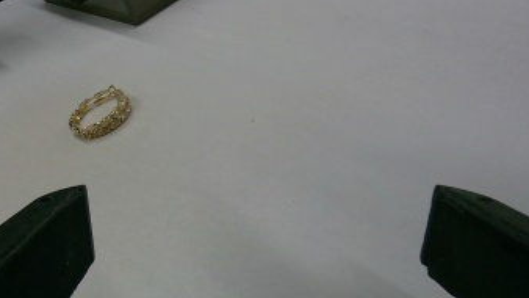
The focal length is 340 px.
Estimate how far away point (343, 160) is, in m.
0.16
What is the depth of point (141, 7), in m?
0.32
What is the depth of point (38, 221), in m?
0.07
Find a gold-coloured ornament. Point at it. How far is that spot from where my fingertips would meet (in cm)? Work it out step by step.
Where the fingertips would meet: at (251, 192), depth ≈ 11.2 cm
Gold-coloured ornament: at (97, 129), depth ≈ 22.4 cm
Forward = object depth − fingertip depth = 22.4 − 11.2 = 11.2 cm
Right of the fingertips ≈ -9.2 cm
Down from the fingertips ≈ -3.5 cm
Distance = √(forward² + right² + down²) = √(11.2² + (-9.2)² + (-3.5)²) = 14.9 cm
